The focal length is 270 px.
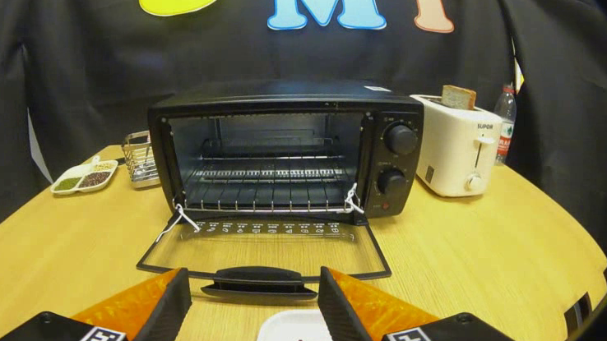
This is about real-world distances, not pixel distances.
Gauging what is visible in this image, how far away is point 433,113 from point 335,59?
36.5cm

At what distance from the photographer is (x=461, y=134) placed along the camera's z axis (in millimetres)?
366

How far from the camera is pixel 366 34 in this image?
63.8cm

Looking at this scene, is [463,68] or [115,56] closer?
[115,56]

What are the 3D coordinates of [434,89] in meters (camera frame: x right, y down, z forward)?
(0.435, -0.288, 0.744)

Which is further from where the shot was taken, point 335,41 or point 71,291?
point 335,41

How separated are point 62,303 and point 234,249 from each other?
0.25 meters

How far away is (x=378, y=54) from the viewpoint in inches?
26.43

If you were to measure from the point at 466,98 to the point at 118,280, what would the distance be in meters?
0.64

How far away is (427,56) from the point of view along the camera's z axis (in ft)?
2.26

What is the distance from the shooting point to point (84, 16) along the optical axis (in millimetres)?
441

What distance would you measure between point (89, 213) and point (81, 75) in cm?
54.3

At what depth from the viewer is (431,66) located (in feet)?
2.32

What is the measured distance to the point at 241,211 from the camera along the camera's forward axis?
35.3 centimetres

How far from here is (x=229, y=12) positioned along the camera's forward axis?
0.56m

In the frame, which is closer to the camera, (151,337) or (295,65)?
(151,337)

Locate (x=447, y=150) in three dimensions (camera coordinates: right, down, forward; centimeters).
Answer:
(24.3, -3.5, 39.4)
